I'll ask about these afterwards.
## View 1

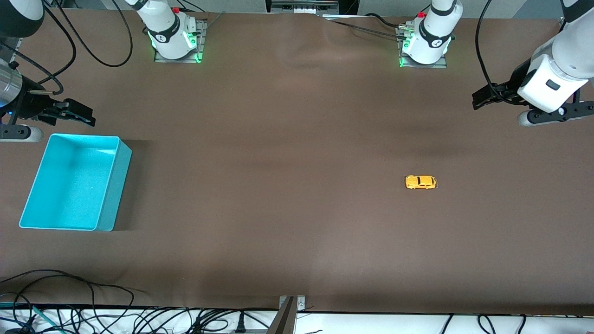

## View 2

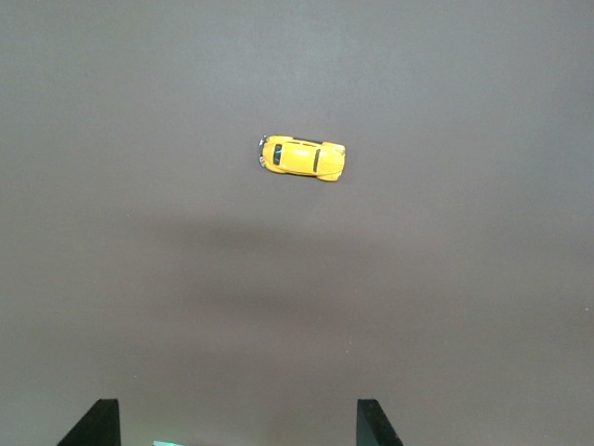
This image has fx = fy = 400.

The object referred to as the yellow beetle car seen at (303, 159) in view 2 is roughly 110 millimetres long.
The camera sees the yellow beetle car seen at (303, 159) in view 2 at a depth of 505 millimetres.
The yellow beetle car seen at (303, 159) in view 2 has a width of 46 millimetres.
